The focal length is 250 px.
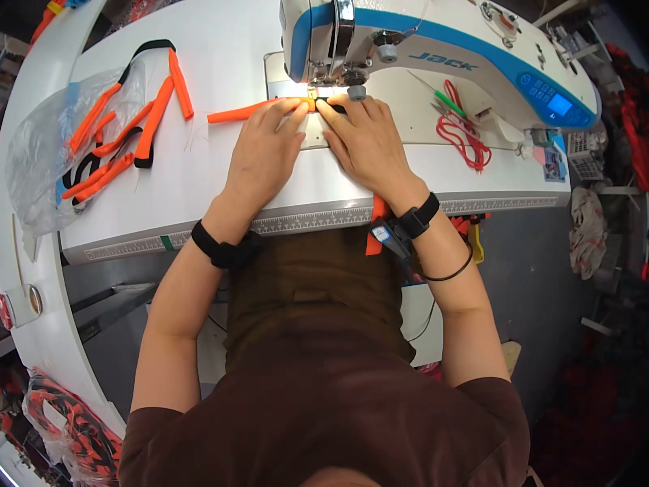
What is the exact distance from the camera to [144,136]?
0.28 meters

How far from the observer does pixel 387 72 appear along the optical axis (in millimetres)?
330

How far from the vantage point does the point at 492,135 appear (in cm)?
35.8

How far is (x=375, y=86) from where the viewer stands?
1.100ft

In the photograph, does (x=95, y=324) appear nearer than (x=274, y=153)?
No

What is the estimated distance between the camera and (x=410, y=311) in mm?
683

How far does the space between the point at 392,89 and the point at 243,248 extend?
334 mm

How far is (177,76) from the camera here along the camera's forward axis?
29.0cm

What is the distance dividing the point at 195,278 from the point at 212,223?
0.07 m

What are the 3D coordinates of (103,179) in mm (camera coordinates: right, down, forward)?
(-374, -112, 293)

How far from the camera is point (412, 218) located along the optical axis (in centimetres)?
31.5

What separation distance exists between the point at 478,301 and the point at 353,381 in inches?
8.36

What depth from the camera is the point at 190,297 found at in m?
0.27

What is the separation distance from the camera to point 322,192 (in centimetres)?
35.1

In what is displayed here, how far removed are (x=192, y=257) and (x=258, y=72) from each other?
0.962 ft

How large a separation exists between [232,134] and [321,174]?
145mm

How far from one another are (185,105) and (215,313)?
53.2cm

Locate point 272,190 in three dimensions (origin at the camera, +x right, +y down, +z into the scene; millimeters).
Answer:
(-65, -68, 311)

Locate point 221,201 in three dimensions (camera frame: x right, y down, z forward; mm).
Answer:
(-127, -52, 292)

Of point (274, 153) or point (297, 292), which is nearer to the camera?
point (274, 153)
